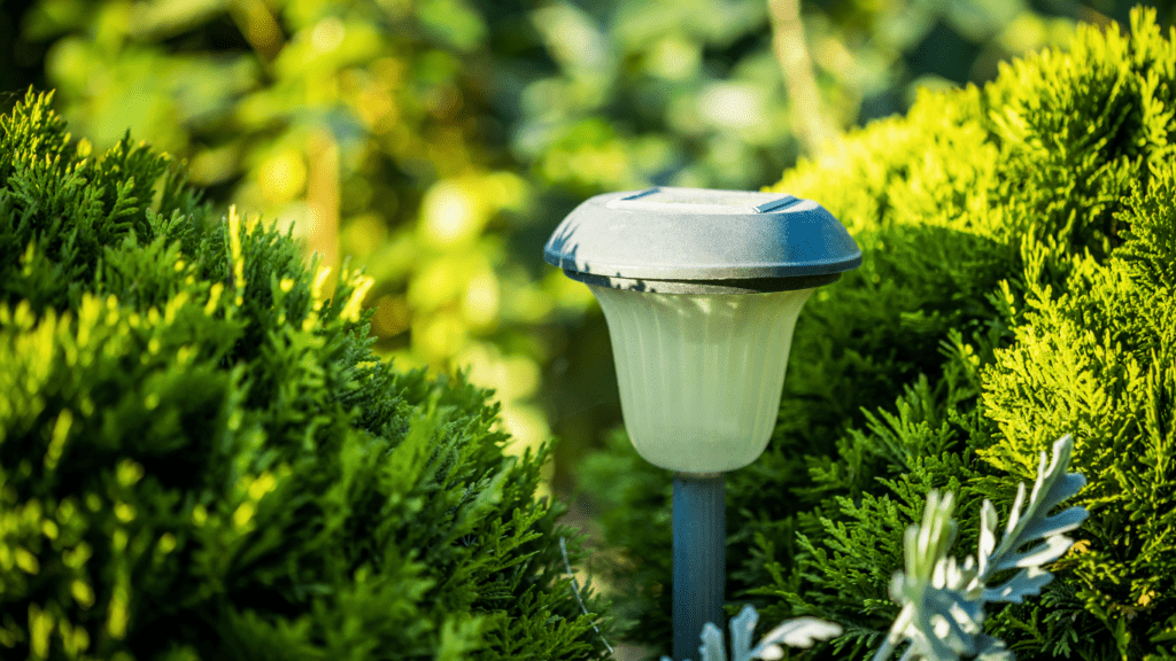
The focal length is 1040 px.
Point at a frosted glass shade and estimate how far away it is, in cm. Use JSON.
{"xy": [701, 373], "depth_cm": 44.2}
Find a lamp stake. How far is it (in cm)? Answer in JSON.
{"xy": [698, 558], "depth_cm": 46.9}
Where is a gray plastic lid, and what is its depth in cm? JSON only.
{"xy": [701, 241], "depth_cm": 40.7}
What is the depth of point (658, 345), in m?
0.445
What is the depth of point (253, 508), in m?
0.312
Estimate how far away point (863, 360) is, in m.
0.508
